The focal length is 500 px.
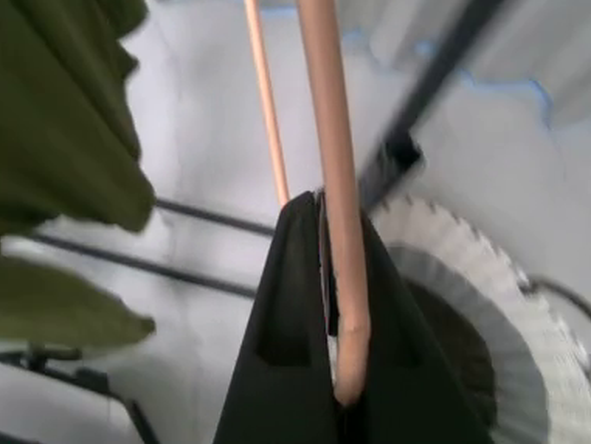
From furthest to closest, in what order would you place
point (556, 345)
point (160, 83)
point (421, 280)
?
point (160, 83) → point (421, 280) → point (556, 345)

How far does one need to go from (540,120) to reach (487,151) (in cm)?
17.5

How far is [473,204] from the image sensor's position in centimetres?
121.8

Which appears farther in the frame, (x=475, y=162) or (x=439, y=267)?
(x=475, y=162)

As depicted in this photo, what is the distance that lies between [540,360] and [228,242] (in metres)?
0.649

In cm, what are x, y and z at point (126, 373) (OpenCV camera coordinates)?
(-36.2, 32.4, 106.3)

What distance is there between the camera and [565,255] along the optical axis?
1.219 meters

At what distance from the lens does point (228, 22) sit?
125.6cm

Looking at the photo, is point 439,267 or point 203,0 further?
point 203,0

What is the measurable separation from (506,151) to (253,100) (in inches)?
25.07

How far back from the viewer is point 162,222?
1124 millimetres

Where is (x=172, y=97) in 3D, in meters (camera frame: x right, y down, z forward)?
(-0.294, -0.300, 1.198)

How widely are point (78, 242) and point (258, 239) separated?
0.397 meters

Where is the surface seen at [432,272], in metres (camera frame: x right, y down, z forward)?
(0.240, 0.089, 0.896)

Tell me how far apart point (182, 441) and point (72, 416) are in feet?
1.016

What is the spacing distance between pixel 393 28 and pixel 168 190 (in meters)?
0.611

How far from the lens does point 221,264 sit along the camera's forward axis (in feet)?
3.649

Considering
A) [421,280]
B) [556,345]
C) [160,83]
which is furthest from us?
[160,83]

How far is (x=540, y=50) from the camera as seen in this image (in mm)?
1139

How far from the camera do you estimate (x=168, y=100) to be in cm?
119.5

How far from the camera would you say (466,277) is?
82.1 centimetres

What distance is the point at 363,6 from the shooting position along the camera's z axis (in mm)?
1131
